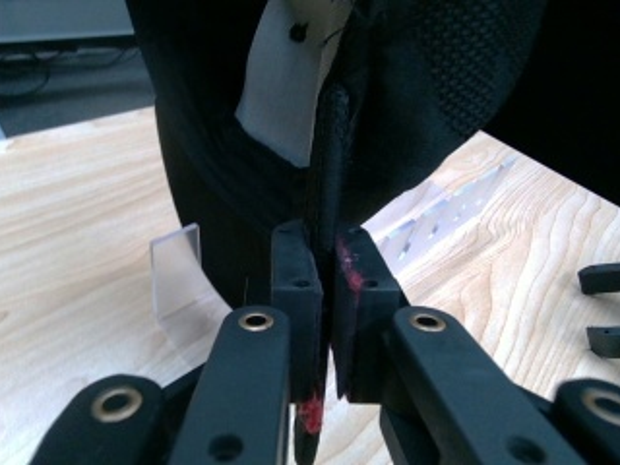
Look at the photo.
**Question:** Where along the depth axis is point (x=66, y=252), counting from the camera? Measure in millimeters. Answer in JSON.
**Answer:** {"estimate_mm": 266}

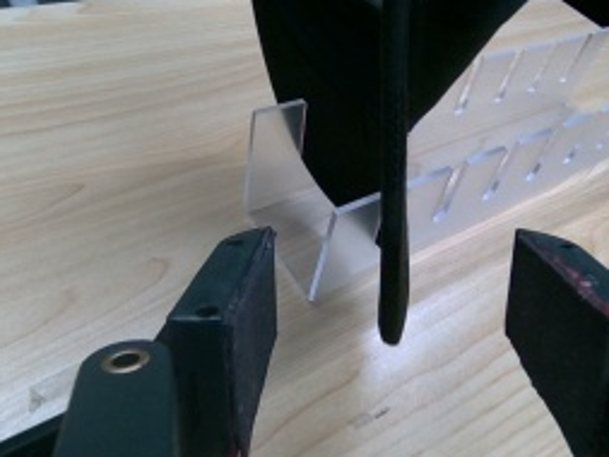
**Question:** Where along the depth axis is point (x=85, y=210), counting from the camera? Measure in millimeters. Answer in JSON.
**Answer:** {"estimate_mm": 269}

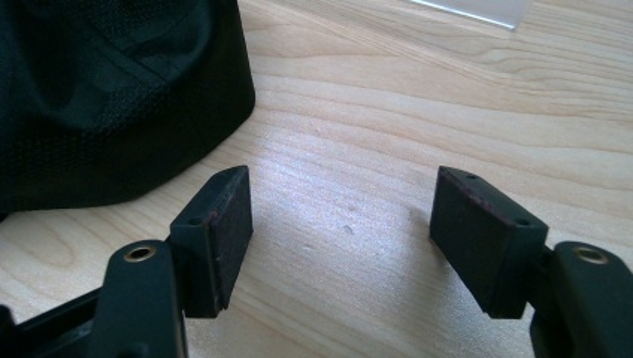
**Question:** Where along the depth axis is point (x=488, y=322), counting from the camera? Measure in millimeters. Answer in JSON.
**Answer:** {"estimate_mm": 92}

